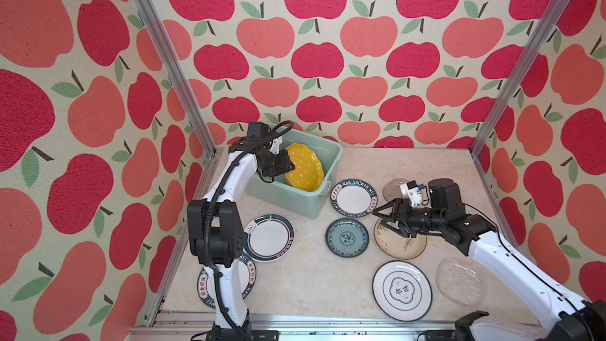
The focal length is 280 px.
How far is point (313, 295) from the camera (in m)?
0.845
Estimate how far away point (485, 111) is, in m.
1.115
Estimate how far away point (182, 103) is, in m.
1.051
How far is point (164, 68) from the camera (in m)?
0.935
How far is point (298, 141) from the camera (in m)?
1.055
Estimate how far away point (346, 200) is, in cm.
106.9
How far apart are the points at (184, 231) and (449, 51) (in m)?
1.151
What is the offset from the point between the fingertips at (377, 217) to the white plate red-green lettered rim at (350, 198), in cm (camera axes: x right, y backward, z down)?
-5.2, -29.9, -3.0
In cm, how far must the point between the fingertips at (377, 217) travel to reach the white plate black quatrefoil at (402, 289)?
25.8
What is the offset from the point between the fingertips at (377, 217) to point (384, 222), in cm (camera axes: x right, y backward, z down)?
2.2, -1.1, 1.6
